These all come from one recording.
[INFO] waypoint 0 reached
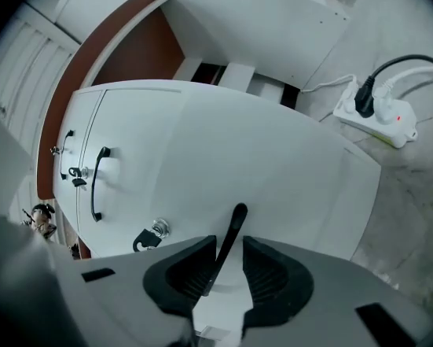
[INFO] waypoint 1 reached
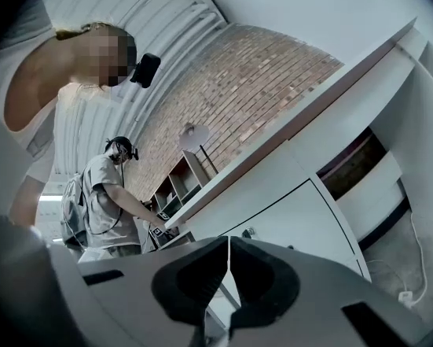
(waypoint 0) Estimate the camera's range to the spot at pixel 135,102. around 5.2 inches
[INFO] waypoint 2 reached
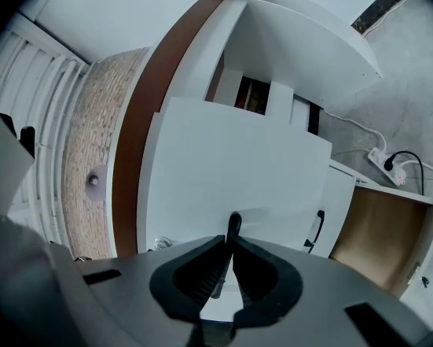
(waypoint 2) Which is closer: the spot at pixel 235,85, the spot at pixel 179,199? the spot at pixel 179,199
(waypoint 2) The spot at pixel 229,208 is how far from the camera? around 4.3 inches
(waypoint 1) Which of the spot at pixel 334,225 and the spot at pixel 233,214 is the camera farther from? the spot at pixel 233,214
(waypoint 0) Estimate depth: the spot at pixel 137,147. around 5.0 inches
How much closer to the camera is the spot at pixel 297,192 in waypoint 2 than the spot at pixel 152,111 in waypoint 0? 0.8 inches
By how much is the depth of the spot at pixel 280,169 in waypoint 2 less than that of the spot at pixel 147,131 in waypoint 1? 60.7 inches
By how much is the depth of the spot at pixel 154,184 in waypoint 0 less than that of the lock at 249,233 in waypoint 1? 3.4 inches
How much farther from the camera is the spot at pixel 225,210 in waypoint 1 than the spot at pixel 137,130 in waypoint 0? 5.0 inches
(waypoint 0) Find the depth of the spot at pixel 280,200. around 3.9 inches
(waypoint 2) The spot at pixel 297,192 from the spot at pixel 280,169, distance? around 1.2 inches
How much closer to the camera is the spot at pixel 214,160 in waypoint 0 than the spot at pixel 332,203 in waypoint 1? 1.1 inches
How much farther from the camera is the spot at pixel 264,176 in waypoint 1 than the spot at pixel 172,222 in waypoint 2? 3.7 inches
